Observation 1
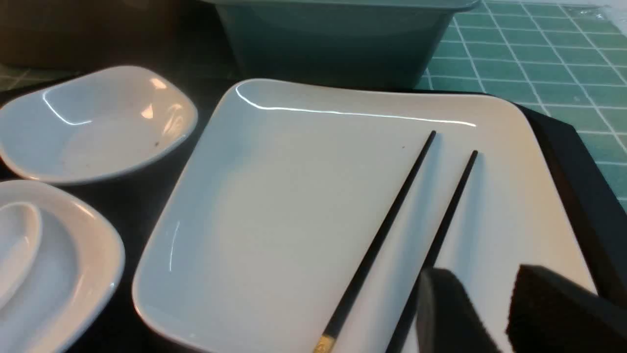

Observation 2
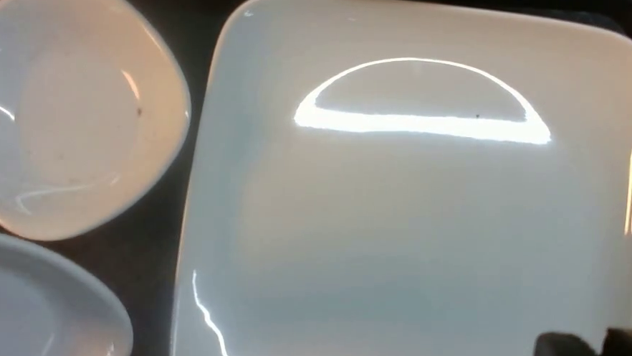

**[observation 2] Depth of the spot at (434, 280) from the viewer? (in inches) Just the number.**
13.4

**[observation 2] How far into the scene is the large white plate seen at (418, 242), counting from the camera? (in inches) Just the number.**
13.6

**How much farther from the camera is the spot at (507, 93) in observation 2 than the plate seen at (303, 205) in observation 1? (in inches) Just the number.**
2.4

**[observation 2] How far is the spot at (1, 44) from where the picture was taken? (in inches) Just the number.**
14.3

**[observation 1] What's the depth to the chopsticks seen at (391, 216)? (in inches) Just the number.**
11.2

